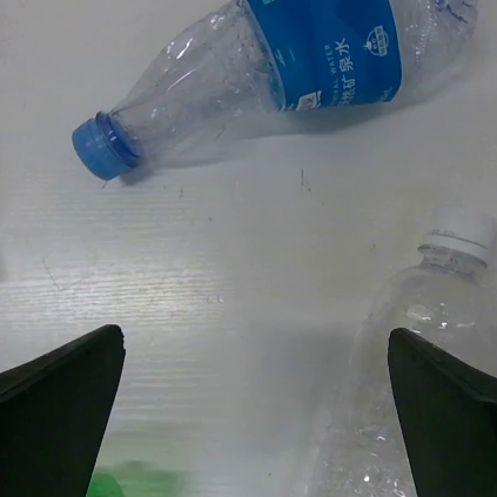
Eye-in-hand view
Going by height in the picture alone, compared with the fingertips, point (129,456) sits lower.
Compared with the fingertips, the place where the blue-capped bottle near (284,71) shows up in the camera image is higher.
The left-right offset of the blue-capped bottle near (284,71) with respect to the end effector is 1.1 cm to the right.
